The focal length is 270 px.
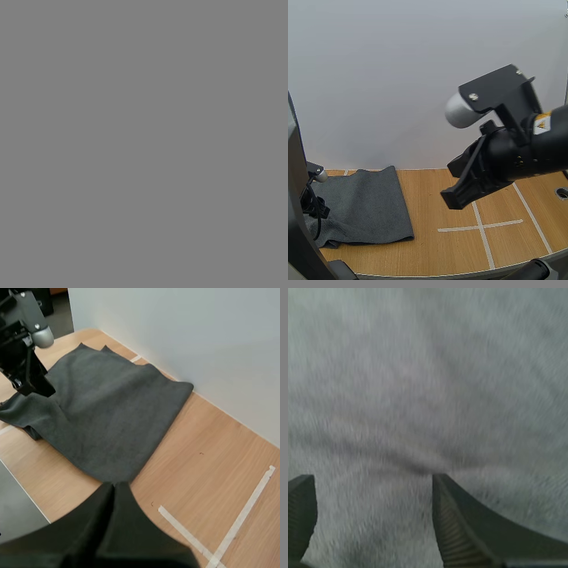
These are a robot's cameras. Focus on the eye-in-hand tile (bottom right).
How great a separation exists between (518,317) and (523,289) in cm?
2.2

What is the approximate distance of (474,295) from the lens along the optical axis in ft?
0.65

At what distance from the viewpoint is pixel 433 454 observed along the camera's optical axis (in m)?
0.18

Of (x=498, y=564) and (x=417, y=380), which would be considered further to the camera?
(x=417, y=380)

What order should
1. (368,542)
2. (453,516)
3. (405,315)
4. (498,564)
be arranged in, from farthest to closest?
(405,315)
(368,542)
(453,516)
(498,564)

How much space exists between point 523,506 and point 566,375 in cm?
9.2

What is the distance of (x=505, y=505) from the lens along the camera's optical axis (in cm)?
17.9

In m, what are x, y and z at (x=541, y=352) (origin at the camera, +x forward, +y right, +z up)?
(0.188, 0.077, 0.052)

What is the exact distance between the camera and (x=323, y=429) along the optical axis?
0.18m

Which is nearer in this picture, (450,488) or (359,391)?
(450,488)

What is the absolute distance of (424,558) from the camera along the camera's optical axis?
6.78 inches

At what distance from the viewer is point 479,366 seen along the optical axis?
7.47 inches

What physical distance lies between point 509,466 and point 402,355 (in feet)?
0.35

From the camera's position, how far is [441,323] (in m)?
0.20

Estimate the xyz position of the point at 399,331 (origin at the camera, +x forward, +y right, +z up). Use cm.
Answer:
(19.4, -2.1, 7.2)

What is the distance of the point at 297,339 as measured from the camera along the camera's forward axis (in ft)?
0.63

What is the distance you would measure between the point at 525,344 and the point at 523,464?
0.08 m

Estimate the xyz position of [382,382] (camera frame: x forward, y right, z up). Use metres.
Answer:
(0.188, -0.033, 0.032)

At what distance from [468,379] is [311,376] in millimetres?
114

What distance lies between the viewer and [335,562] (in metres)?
0.17

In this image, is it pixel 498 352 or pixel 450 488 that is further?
pixel 498 352

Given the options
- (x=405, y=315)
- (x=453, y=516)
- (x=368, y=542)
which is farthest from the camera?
(x=405, y=315)

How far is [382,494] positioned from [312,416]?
74 mm
